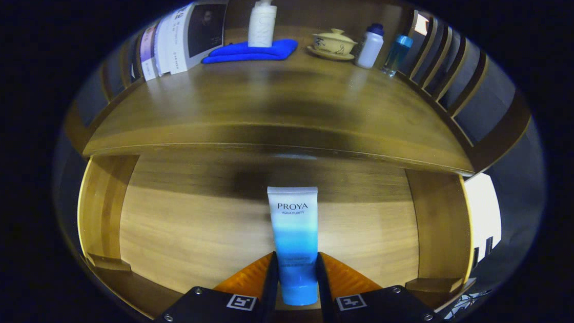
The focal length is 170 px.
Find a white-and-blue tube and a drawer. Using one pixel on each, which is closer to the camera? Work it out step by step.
White-and-blue tube: pixel (294, 239), depth ~ 12.1 cm
Drawer: pixel (179, 234), depth ~ 16.1 cm
Depths: 12.1 < 16.1
Closer to the camera: white-and-blue tube
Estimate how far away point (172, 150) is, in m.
0.09
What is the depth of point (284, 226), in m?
0.12
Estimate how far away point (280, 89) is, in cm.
13.1
